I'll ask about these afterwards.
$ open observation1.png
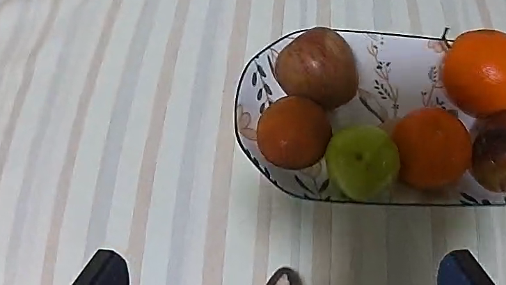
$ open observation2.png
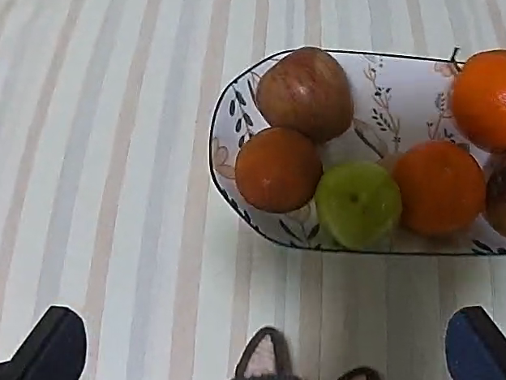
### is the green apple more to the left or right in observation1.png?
Right.

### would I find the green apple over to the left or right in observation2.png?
Right.

